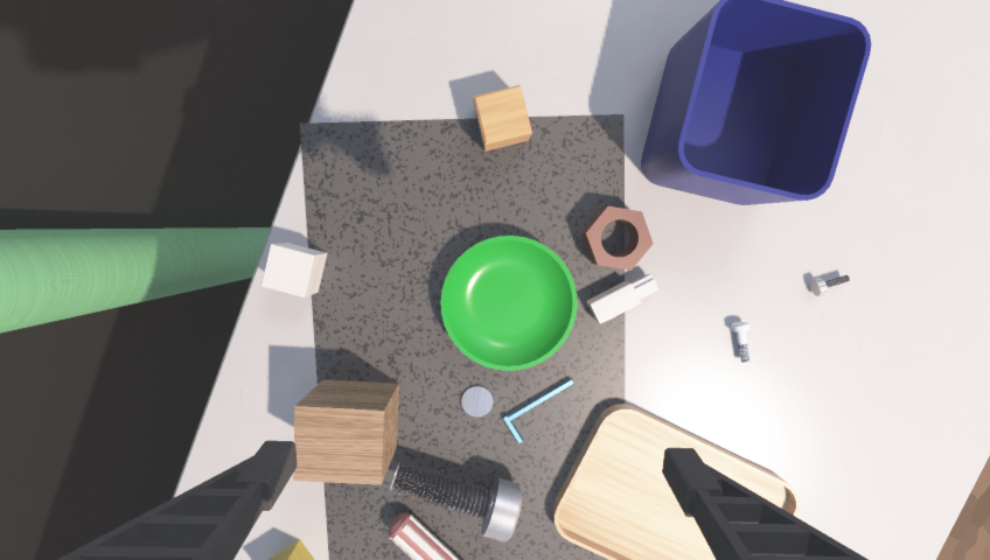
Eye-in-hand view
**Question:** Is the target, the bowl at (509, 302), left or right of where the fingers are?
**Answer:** right

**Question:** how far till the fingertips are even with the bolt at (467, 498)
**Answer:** about 16.3cm

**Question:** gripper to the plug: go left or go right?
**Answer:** right

